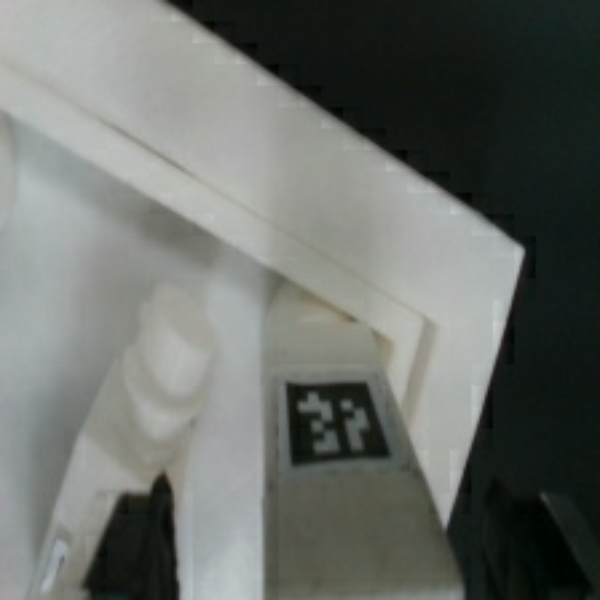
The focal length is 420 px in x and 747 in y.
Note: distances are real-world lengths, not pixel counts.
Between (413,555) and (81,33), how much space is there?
10.2 centimetres

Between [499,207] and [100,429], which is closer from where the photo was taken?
[100,429]

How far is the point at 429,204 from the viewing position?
0.400 feet

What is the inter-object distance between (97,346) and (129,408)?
0.030m

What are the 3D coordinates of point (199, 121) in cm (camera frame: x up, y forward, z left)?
(2.6, 11.2, 2.8)

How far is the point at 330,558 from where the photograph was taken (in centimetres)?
7.1

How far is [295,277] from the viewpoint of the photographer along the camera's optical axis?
0.122m

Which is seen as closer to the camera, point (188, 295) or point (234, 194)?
point (234, 194)

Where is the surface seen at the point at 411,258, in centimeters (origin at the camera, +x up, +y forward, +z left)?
(0.6, 12.4, -3.1)

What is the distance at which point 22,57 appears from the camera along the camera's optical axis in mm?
106

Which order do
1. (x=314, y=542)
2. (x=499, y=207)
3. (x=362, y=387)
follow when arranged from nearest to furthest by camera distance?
(x=314, y=542) → (x=362, y=387) → (x=499, y=207)

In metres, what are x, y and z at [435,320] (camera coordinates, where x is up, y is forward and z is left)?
(-0.004, 0.128, -0.040)

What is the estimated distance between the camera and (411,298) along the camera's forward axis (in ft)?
0.414

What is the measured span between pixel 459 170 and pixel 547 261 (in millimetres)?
41

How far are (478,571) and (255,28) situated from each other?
152mm

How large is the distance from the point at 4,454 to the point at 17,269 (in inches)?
1.56

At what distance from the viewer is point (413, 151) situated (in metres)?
0.147

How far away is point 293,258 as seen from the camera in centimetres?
12.1

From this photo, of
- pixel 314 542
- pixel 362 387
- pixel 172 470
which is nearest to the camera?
pixel 314 542

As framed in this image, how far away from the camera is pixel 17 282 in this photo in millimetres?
141

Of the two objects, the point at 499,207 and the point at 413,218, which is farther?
the point at 499,207

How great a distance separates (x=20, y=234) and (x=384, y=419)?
12.1cm

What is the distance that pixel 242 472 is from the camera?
15.9 cm
